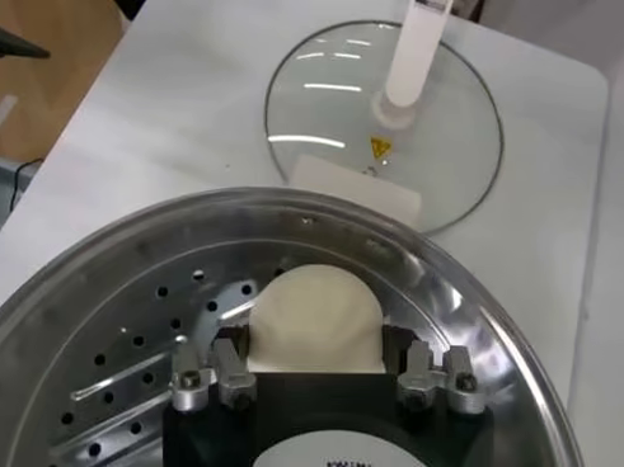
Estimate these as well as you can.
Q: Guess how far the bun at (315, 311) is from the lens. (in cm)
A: Somewhere near 21.8 centimeters.
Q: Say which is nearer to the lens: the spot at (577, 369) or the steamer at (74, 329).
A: The steamer at (74, 329) is nearer the lens.
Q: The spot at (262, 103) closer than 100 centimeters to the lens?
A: Yes
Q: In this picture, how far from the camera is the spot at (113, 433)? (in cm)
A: About 23.4 centimeters.
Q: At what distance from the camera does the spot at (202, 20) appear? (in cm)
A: Estimated at 51.1 centimeters.
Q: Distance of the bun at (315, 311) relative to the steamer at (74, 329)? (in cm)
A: That's roughly 14.7 centimeters.
